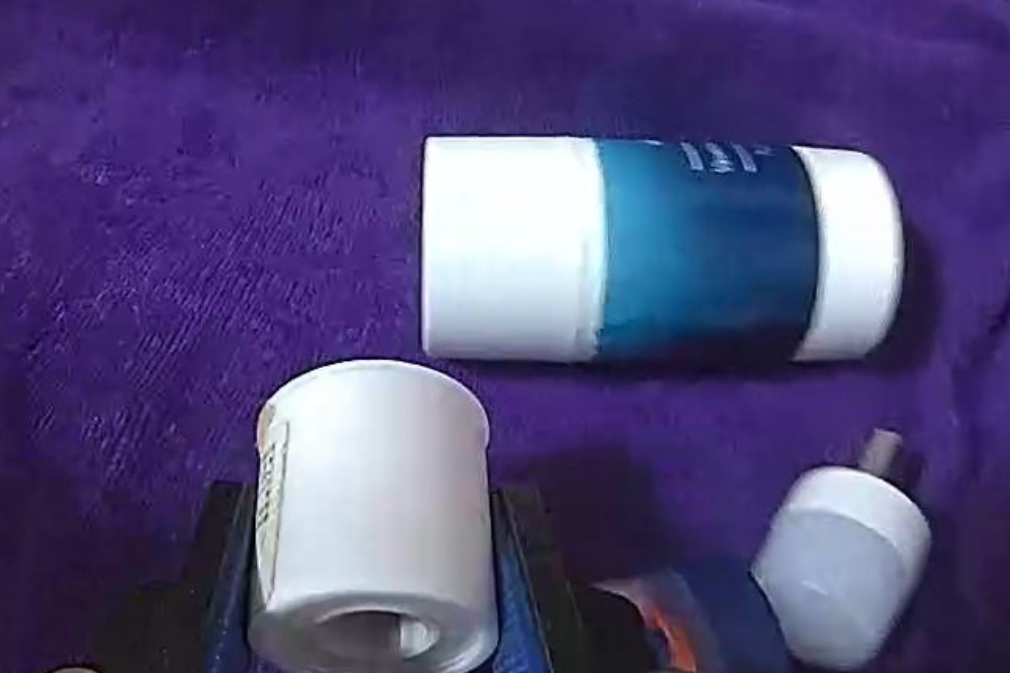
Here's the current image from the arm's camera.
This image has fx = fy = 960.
In the camera image, is the blue-and-white bottle at (656, 248) up or down from the small white bottle at (371, 549)? up
In this image, would the small white bottle at (371, 549) be right or left of the blue-and-white bottle at (656, 248)? left
Camera stays still; the purple towel at (200, 175) moves. Right or left to be horizontally centred? right
Is the blue-and-white bottle at (656, 248) under 0.6 in across? (yes/no) no
compared to the small white bottle at (371, 549), is the purple towel at (200, 175) farther from or closer to the camera? farther
On the screen, to get to the small white bottle at (371, 549), which vertical direction does the purple towel at (200, 175) need to take? down
